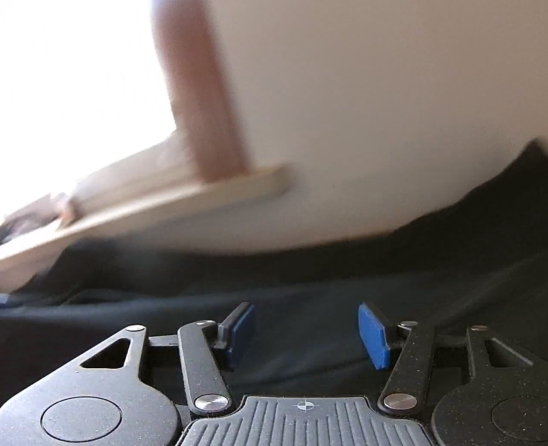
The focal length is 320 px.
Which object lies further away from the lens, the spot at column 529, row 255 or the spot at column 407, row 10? the spot at column 407, row 10
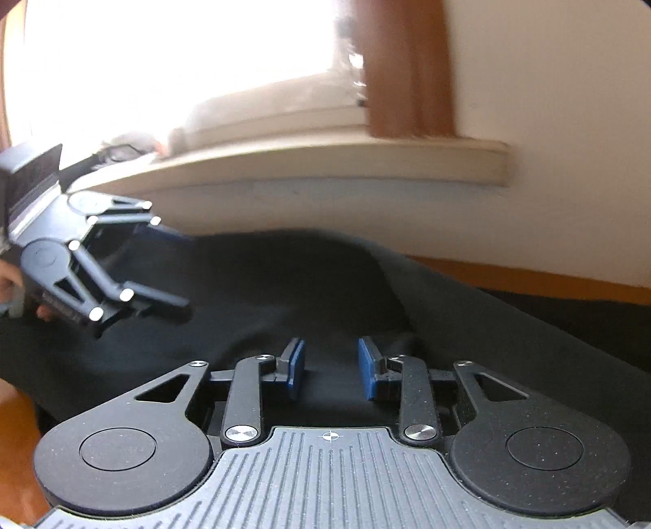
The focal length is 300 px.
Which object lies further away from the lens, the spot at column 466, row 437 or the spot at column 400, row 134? the spot at column 400, row 134
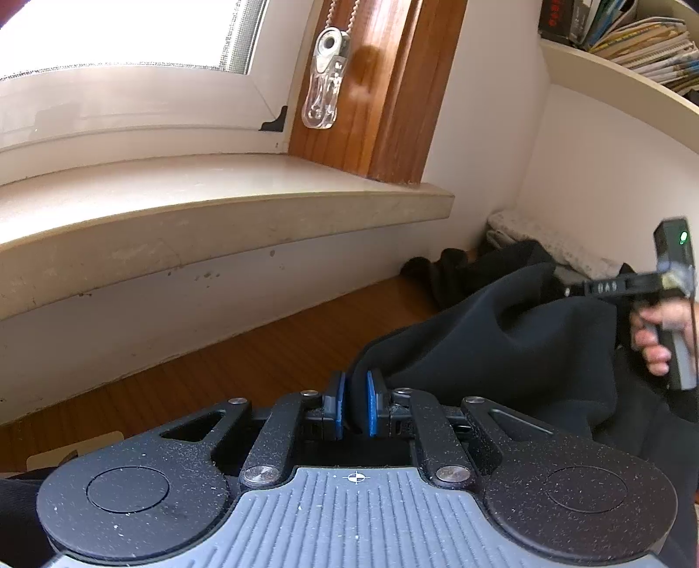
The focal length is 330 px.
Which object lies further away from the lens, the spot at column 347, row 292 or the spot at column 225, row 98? the spot at column 347, row 292
